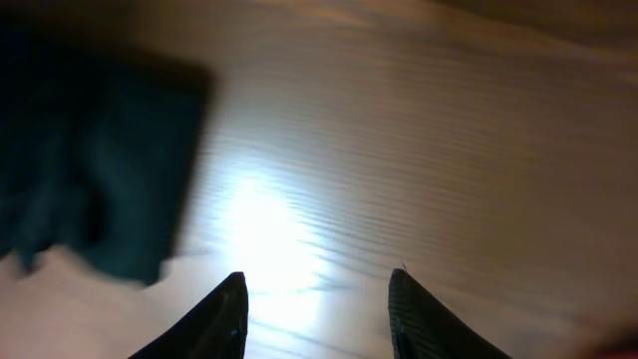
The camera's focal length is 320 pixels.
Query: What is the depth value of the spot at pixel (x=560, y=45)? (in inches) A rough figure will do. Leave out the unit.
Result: 7
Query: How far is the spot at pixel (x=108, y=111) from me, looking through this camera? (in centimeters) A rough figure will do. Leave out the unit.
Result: 21
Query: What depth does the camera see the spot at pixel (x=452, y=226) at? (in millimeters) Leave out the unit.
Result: 226
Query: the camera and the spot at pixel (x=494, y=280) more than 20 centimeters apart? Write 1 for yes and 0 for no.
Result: 1
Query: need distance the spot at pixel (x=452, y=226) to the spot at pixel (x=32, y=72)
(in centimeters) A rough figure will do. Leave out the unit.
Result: 30
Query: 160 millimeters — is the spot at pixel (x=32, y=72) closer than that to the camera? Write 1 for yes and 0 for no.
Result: 0
